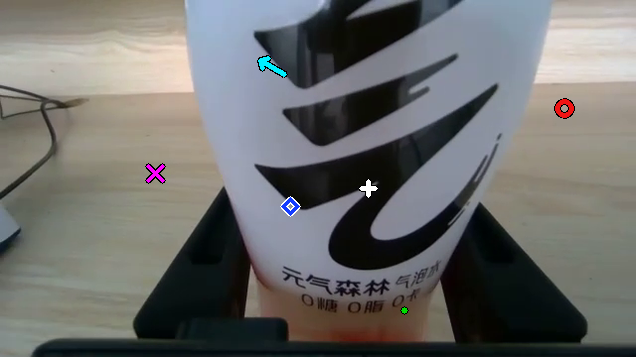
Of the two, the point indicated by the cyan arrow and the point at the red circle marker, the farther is the point at the red circle marker.
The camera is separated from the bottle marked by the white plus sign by 6.0 centimeters.
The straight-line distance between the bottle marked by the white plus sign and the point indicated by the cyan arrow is 2.9 centimeters.
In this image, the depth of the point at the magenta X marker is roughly 32.2 centimeters.
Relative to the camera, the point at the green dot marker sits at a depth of 8.2 centimeters.
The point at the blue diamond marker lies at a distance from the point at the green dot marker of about 4.3 centimeters.
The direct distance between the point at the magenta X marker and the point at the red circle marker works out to 45.2 centimeters.
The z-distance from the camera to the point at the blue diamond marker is 6.5 centimeters.
